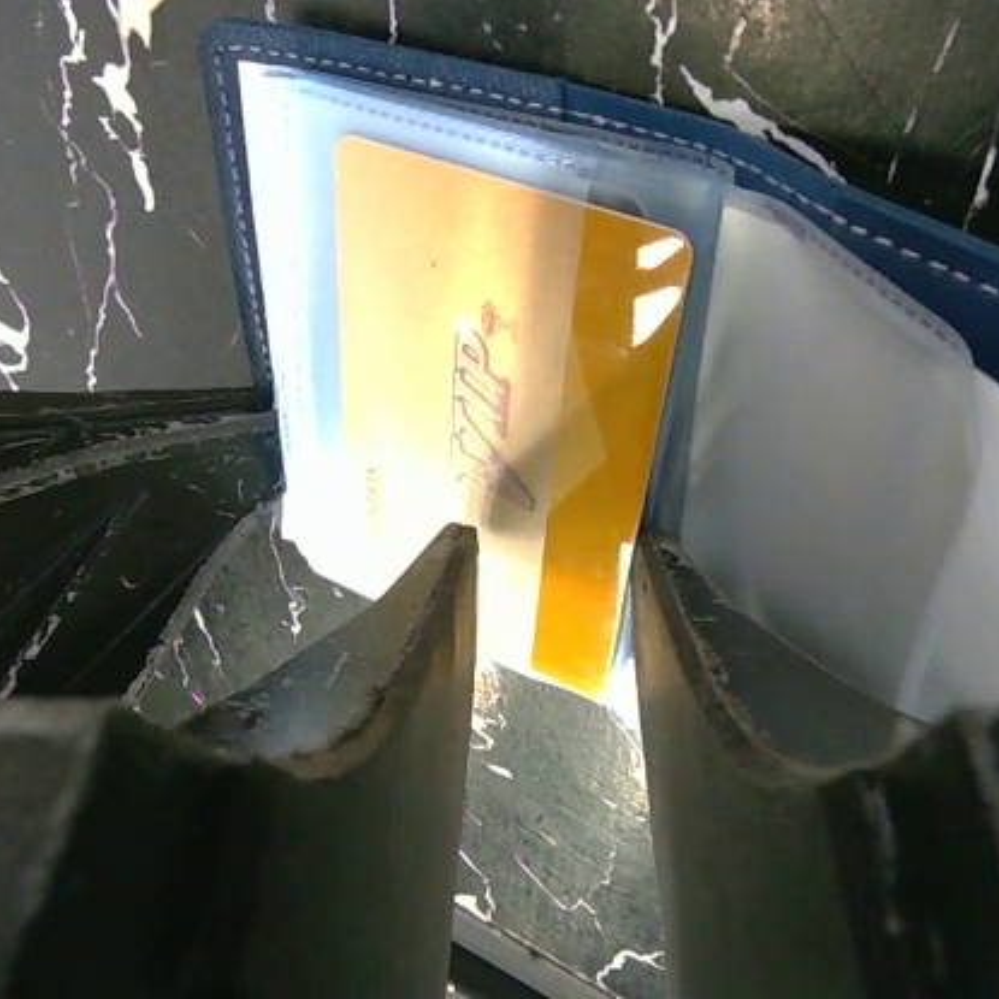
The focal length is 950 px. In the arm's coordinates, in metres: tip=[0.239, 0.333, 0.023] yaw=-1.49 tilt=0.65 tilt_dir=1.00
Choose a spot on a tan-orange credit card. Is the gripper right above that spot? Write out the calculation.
Tan-orange credit card: pixel (487, 374)
Going straight down, the gripper lands at: (556, 554)
Error right in the picture: about -0.010 m
Error up in the picture: about 0.031 m
Picture right, in the arm's axes = (cos(yaw), sin(yaw)) = (cos(-1.49), sin(-1.49)) = (0.081, -0.997)
Picture up, in the arm's axes = (-sin(yaw), cos(yaw)) = (0.997, 0.081)
Move = error right * picture right + error up * picture up = -0.010 * (0.081, -0.997) + 0.031 * (0.997, 0.081) = (0.030, 0.012) m
New position = tip + move = (0.239, 0.333) + (0.030, 0.012) = (0.269, 0.345) m
Length of the move = sqrt(0.030^2 + 0.012^2) = 0.032 m
Lined up (within 0.02 m)? 0.032 >= 0.02, so no
